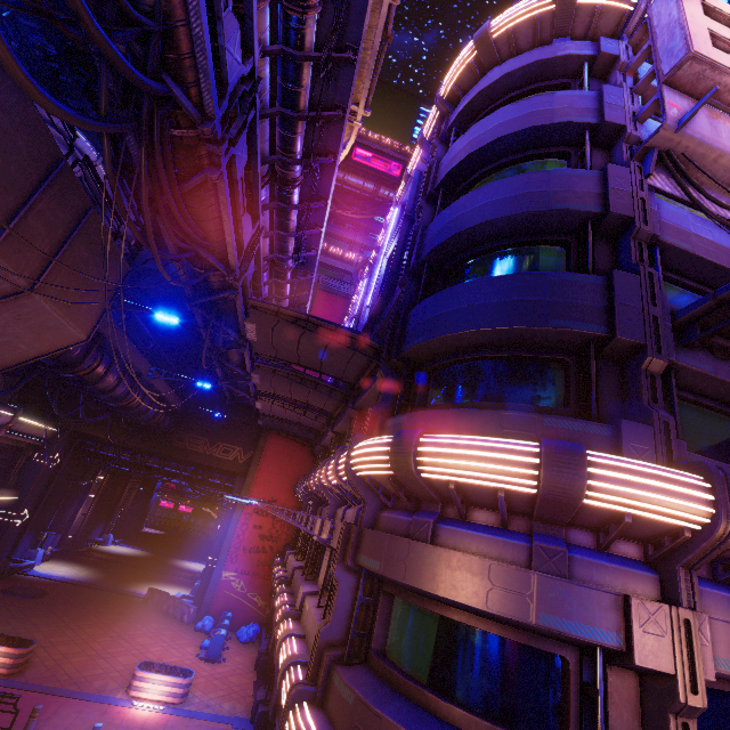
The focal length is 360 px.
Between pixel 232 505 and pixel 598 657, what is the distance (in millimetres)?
26681

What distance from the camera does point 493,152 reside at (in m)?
10.0

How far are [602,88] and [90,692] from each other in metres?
25.4

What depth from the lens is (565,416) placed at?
597 centimetres

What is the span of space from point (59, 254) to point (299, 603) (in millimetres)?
11753

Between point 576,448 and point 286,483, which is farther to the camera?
point 286,483

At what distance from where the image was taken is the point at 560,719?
197 inches

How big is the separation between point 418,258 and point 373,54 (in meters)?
9.35

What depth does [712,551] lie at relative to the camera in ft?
16.0

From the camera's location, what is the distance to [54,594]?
2164cm

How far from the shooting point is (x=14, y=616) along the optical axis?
699 inches

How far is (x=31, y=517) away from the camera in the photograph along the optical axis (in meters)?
25.8

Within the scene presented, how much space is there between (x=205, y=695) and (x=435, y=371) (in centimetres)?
1718

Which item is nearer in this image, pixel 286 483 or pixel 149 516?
pixel 286 483

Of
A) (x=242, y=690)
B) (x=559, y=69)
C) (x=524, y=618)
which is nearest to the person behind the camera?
(x=524, y=618)

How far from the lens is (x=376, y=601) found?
23.1 ft

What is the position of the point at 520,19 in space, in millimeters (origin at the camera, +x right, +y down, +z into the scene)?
(4702, -10421, 11023)

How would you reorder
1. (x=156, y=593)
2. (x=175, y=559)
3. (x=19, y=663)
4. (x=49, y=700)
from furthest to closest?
(x=175, y=559) → (x=156, y=593) → (x=19, y=663) → (x=49, y=700)

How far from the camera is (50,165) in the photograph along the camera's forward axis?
25.8 feet

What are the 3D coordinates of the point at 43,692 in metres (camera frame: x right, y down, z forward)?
(-11.24, 11.48, 12.78)

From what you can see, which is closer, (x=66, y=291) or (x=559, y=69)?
(x=66, y=291)

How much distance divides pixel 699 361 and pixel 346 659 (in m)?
8.61

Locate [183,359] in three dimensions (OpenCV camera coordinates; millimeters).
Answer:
(-15054, -425, 30203)
